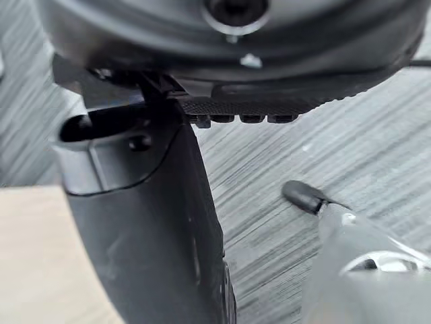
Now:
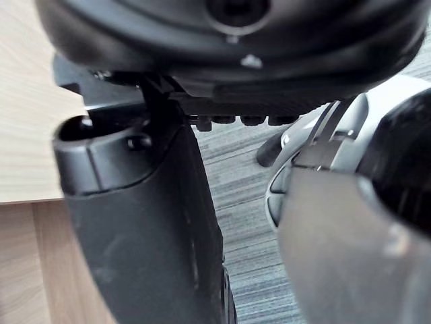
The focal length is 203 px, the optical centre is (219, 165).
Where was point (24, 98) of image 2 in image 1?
[68, 287]
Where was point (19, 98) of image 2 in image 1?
[65, 290]
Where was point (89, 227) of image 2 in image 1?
on the gripper
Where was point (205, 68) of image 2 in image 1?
on the gripper
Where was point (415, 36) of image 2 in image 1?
on the gripper
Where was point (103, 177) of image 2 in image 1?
moved
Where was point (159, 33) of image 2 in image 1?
moved
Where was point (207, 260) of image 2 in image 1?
on the gripper
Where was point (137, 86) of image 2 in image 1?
on the gripper
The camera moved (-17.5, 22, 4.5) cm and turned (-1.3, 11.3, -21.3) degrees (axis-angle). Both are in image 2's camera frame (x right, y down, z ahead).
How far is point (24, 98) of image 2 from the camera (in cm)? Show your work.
Match in image 1: (68, 287)
Lens distortion: small
Without the rotation = (68, 287) rotated by (1.3, -11.3, 21.3) degrees = (-47, 223)
Shift in y = 223 - 98 = 125 px
Pixels from centre = 223 - 165 = 58 px
Depth = (focal length * move down - pixels from centre * move ahead) / shift = (203 * 22 - 58 * 4.5) / 125 = (4466 - 261) / 125 = 4205 / 125 = 33.6 cm
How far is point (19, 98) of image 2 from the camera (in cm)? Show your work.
Match in image 1: (65, 290)
Lens distortion: small
Without the rotation = (65, 290) rotated by (1.3, -11.3, 21.3) degrees = (-53, 225)
Shift in y = 225 - 98 = 127 px
Pixels from centre = 225 - 165 = 60 px
Depth = (focal length * move down - pixels from centre * move ahead) / shift = (203 * 22 - 60 * 4.5) / 127 = (4466 - 270) / 127 = 4196 / 127 = 33.0 cm
